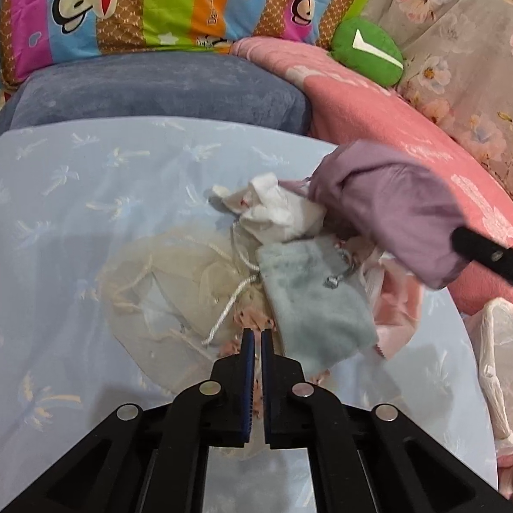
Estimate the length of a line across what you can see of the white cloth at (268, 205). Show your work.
Actual span ≈ 4.1 cm
Opposite edges: (250, 233), (281, 188)
Span in the image = √((281 - 250)² + (233 - 188)²) = 55 px
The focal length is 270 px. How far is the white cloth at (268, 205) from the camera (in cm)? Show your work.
Distance = focal length · actual span / span in the image = 270 · 4.1 / 55 = 20.1 cm
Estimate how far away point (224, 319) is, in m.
0.166
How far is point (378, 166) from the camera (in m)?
0.158
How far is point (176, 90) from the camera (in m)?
0.429
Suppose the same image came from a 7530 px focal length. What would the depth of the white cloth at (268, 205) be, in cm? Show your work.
Distance = focal length · actual span / span in the image = 7530 · 4.1 / 55 = 561.3 cm
